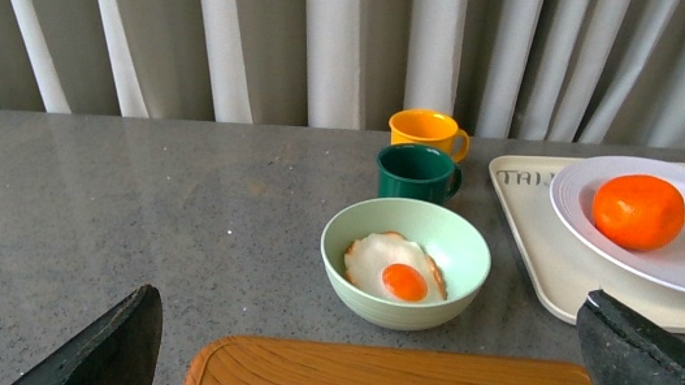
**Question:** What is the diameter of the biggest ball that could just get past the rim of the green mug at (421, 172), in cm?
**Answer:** 7

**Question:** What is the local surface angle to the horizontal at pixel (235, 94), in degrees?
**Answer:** 80

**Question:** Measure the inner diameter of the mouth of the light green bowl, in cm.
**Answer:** 13

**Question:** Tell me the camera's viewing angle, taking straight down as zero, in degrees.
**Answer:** 58

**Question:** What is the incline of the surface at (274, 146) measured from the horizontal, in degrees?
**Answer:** 0

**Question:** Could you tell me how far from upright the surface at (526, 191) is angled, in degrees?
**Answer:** 90

